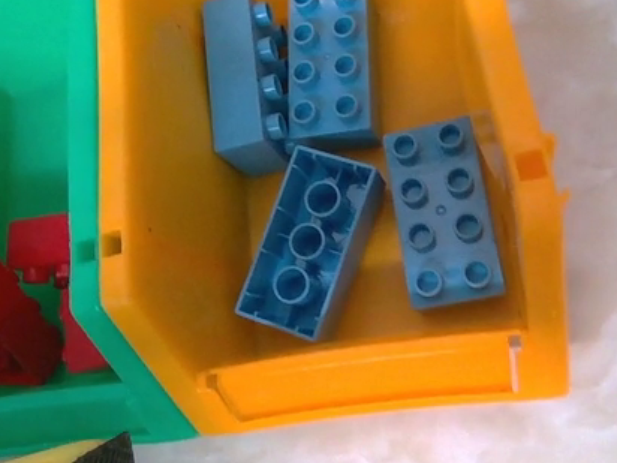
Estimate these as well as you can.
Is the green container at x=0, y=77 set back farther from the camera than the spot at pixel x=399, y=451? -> Yes.
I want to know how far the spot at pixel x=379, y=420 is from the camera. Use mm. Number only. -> 212
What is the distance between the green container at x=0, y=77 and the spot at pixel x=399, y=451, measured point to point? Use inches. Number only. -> 9.7
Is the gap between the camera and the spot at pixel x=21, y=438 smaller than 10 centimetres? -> No.
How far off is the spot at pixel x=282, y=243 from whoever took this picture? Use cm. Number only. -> 21.5
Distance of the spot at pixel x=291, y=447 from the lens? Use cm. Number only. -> 22.2
